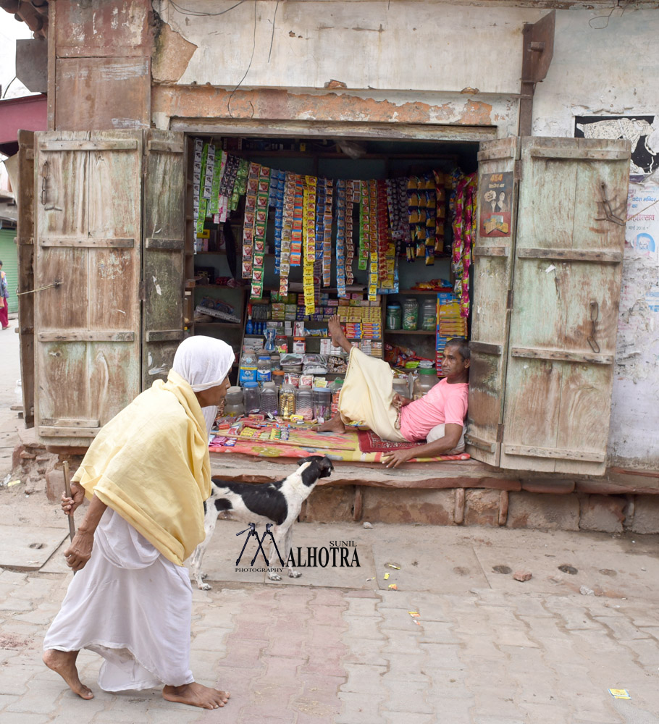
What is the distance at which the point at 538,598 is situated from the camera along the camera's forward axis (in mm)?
4227

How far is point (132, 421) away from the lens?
2.64 meters

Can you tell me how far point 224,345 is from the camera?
2.85 metres

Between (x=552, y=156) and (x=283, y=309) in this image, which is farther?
(x=283, y=309)

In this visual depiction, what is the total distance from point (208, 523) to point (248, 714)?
1.44 meters

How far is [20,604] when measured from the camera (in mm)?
3898

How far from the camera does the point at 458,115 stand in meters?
5.04

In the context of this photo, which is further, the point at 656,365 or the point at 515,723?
the point at 656,365

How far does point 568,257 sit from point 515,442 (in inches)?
50.8

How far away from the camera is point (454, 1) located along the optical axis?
16.1 feet

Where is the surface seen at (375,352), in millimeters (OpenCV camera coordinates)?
(474, -93, 7422)

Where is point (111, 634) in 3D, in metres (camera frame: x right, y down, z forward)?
(-0.86, 1.07, 2.82)

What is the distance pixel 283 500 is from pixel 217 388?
5.15 ft

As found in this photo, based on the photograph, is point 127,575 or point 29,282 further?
point 29,282

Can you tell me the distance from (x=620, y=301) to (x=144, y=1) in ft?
12.8

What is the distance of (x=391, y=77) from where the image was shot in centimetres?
498

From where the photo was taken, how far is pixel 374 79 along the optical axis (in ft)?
16.4

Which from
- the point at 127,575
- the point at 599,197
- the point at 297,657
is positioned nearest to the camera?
the point at 127,575

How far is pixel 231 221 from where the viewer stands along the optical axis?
7668 millimetres

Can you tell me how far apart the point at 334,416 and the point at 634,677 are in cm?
338

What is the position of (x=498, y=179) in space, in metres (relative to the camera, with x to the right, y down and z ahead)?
(1.15, -1.24, 4.89)

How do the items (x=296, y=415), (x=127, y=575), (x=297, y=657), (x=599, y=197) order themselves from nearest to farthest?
(x=127, y=575) < (x=297, y=657) < (x=599, y=197) < (x=296, y=415)

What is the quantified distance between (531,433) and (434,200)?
10.9 feet
